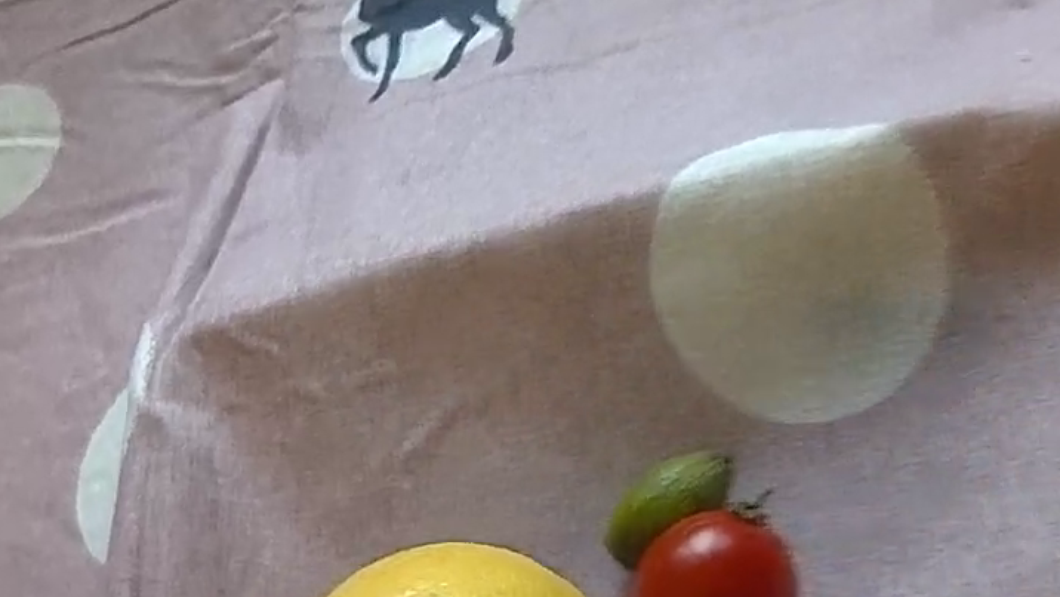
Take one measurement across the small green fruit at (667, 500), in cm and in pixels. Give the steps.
Physical size ≈ 3.0 cm
Edges: (604, 544), (729, 458)
Size in the image = √((729 − 604)² + (544 − 458)²) = 152 px
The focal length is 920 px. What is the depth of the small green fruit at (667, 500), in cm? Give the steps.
Distance = focal length × physical size / size in the image = 920 × 3.0 / 152 = 18.2 cm
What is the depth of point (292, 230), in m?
0.257
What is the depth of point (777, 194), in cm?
18.3
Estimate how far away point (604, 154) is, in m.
0.220
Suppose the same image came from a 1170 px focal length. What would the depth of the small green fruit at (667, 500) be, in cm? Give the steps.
Distance = focal length × physical size / size in the image = 1170 × 3.0 / 152 = 23.1 cm
